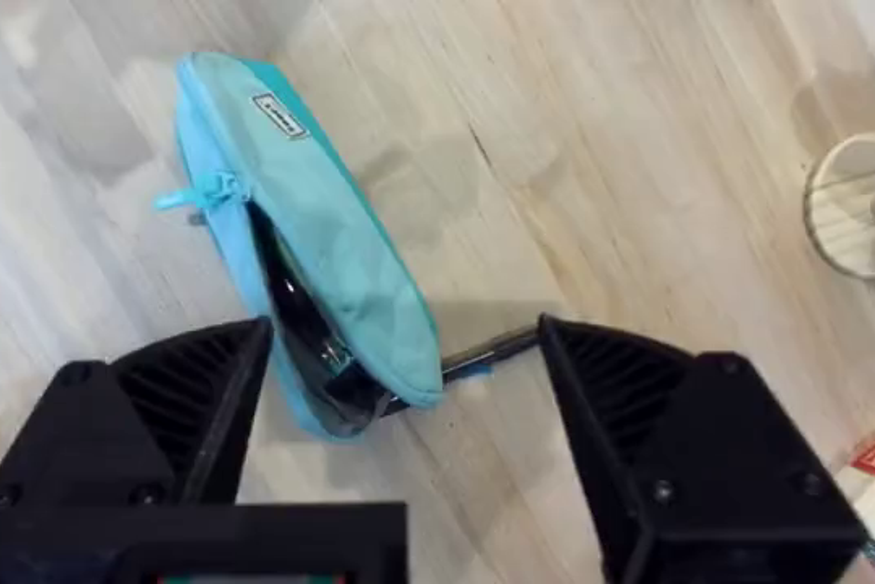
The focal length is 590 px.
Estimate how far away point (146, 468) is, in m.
0.14
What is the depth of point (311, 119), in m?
0.36
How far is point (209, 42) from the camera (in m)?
0.38
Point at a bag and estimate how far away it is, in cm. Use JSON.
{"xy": [313, 261], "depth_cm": 29.7}
